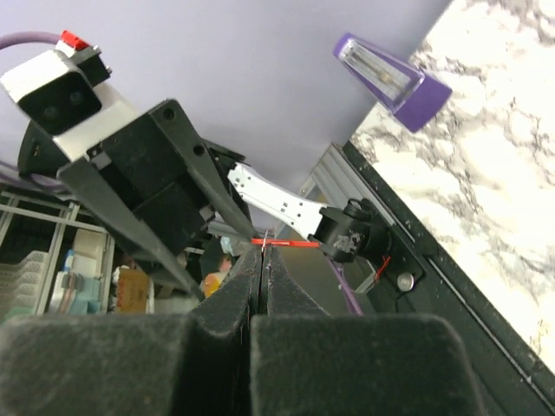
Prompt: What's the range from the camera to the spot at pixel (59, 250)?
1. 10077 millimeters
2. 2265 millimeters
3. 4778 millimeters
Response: 2

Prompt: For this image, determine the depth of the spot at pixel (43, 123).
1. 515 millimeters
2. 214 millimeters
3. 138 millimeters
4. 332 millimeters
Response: 2

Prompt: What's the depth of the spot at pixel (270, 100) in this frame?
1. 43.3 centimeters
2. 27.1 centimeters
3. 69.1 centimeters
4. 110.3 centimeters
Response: 3

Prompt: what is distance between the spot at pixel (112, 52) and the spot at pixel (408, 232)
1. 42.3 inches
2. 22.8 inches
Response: 2

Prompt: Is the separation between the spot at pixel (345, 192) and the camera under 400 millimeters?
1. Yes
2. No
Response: 2

